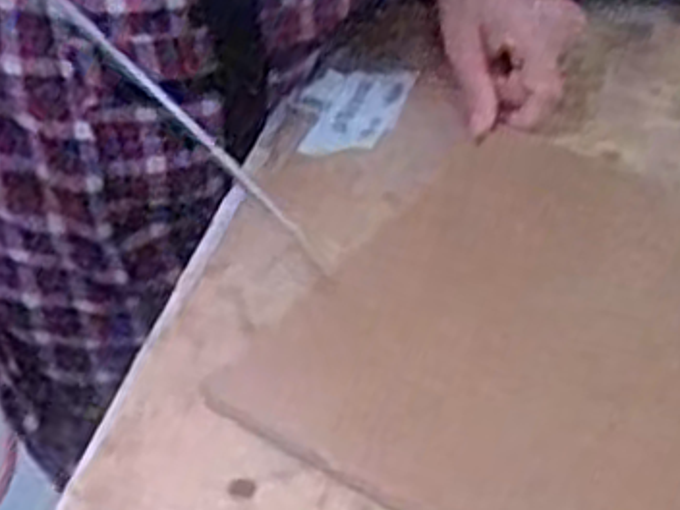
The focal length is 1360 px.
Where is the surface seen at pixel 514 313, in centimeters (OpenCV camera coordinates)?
(8.0, 2.7, 62.1)

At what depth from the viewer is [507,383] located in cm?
58.6

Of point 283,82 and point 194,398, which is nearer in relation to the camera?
point 194,398

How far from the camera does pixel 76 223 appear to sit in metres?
0.77

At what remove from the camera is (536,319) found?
0.61 m

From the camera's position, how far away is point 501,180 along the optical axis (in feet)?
2.27

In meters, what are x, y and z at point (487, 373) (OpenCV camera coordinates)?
(0.065, 0.052, 0.593)

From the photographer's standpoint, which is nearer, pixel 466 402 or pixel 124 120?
pixel 466 402

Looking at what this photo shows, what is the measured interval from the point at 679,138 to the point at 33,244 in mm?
363

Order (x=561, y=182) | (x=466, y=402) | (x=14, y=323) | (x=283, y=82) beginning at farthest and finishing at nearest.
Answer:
(x=14, y=323) > (x=283, y=82) > (x=561, y=182) > (x=466, y=402)

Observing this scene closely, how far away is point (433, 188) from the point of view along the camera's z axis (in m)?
0.70

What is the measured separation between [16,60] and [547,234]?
11.39 inches

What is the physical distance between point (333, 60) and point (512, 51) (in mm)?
108

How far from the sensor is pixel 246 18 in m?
0.73

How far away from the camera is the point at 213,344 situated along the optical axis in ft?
2.06

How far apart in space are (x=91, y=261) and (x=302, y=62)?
0.556 feet

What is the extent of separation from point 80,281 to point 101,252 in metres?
0.03

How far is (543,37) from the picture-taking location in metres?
0.69

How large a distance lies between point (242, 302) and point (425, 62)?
20.5 cm

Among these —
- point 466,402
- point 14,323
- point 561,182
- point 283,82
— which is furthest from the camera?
point 14,323

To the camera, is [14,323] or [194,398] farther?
[14,323]

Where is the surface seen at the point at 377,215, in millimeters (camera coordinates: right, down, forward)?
(19, -20, 686)

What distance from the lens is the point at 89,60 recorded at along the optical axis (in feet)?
2.33
